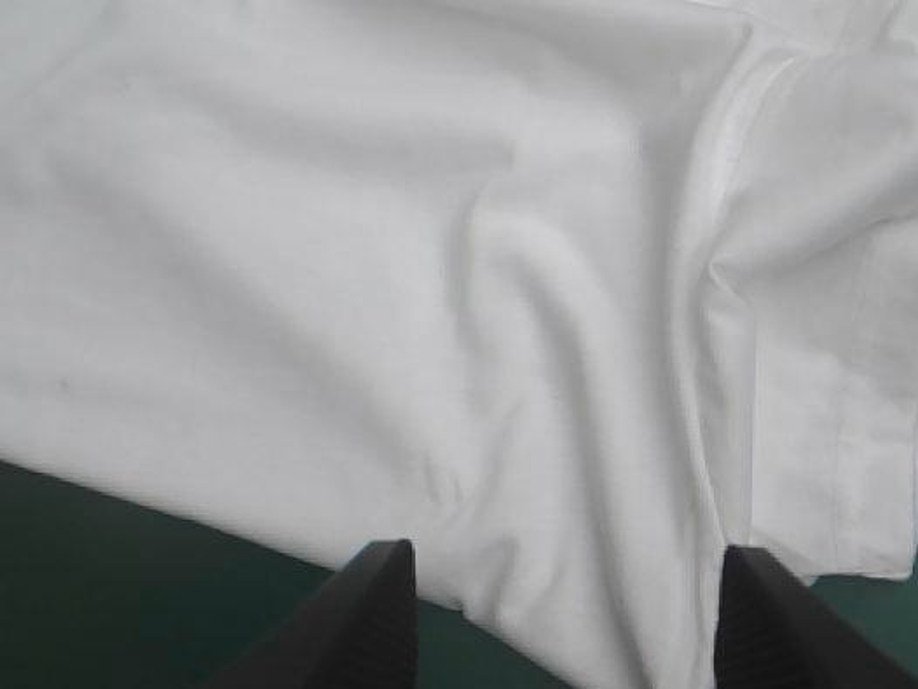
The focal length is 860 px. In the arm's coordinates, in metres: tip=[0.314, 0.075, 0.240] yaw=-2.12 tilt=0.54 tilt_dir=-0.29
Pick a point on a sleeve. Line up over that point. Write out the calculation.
Sleeve: pixel (873, 349)
Going straight down, the gripper lands at: (629, 557)
Gap right in the picture ≈ 0.076 m
Gap up in the picture ≈ 0.067 m
Picture right, in the arm's axes = (cos(yaw), sin(yaw)) = (cos(-2.12), sin(-2.12)) = (-0.522, -0.853)
Picture up, in the arm's axes = (-sin(yaw), cos(yaw)) = (0.853, -0.522)
Move = gap right × picture right + gap up × picture up = 0.076 × (-0.522, -0.853) + 0.067 × (0.853, -0.522) = (0.017, -0.100) m
Target = tip + move = (0.314, 0.075) + (0.017, -0.100) = (0.331, -0.025) m
Length of the move = √(0.017² + (-0.100)²) = 0.101 m
Lined up to begin with (within 0.02 m)? 0.101 ≥ 0.02, so no
